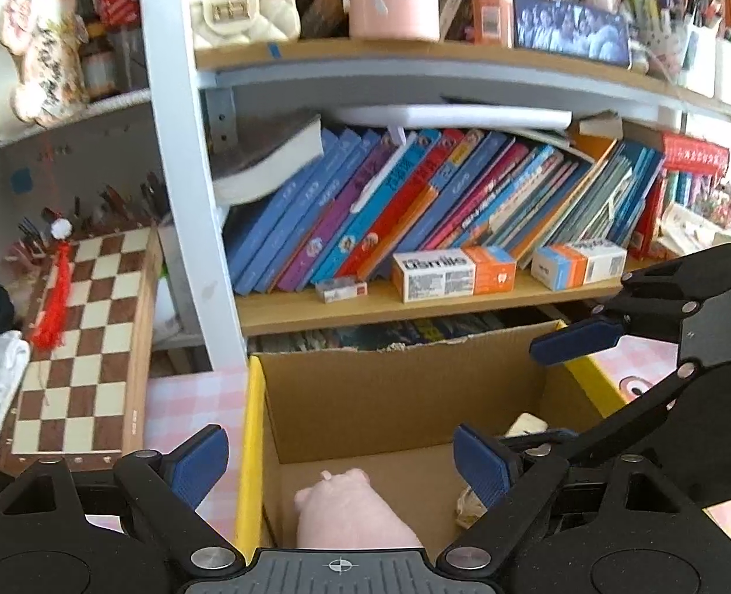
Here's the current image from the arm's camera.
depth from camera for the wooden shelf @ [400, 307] approximately 0.495m
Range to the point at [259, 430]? approximately 0.249m
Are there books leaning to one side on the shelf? Yes, a whole row.
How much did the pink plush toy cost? The photo can't show its price.
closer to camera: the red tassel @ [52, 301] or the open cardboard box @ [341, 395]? the open cardboard box
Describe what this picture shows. Black gripper fingers with blue pads are in front of an open cardboard box holding a pink plush toy, with a checkered board to the left and a shelf of leaning books and small boxes behind.
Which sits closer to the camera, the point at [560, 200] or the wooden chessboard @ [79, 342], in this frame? the wooden chessboard @ [79, 342]
